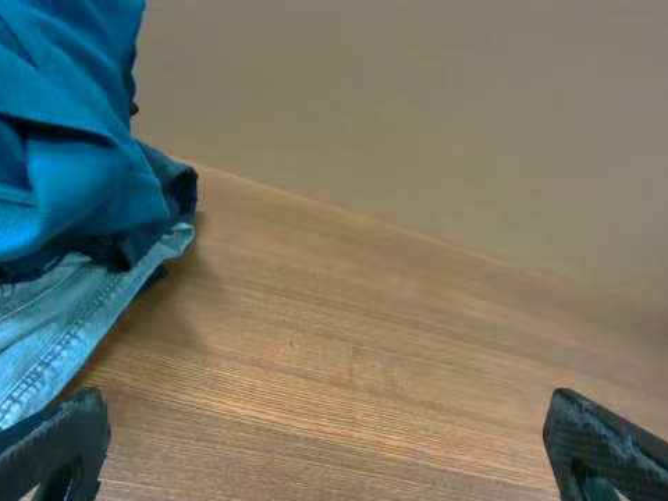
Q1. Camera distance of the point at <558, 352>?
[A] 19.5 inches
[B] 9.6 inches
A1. A

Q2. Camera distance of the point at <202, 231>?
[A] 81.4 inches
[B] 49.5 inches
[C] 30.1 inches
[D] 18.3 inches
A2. D

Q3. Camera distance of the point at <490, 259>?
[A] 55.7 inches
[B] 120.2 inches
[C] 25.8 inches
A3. C

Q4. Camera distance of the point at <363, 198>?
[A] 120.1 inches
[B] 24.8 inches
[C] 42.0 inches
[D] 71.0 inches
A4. B

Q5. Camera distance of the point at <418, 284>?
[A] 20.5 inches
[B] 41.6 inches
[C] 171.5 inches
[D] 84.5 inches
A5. A

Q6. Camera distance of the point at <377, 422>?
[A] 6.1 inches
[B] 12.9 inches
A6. B

